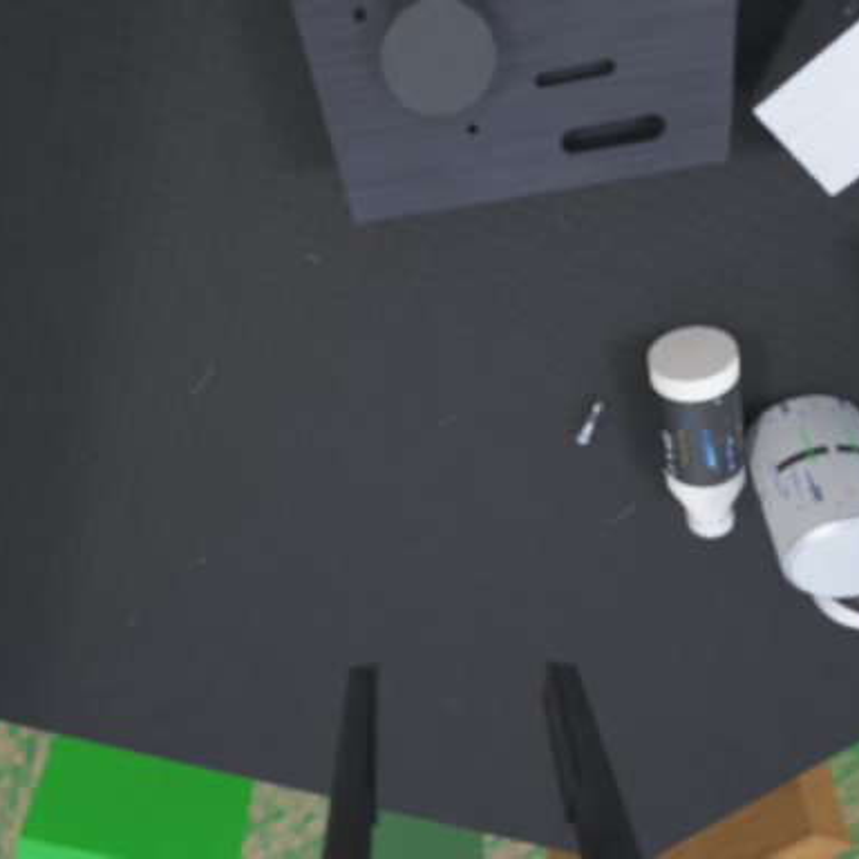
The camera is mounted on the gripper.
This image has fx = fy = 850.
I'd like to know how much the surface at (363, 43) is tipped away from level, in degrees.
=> 0
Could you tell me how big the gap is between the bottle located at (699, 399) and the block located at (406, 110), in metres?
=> 0.137
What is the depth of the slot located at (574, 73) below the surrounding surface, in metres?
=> 0.007
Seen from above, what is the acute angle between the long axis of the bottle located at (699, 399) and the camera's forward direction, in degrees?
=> 19
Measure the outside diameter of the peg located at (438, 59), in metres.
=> 0.047
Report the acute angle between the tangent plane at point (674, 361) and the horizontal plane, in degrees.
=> 90
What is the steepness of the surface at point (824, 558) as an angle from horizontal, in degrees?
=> 0
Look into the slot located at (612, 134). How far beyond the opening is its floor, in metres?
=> 0.013
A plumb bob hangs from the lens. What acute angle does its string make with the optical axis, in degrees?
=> 44
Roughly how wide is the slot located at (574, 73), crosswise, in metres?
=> 0.007
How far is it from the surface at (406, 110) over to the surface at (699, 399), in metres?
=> 0.243
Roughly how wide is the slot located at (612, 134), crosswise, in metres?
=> 0.012
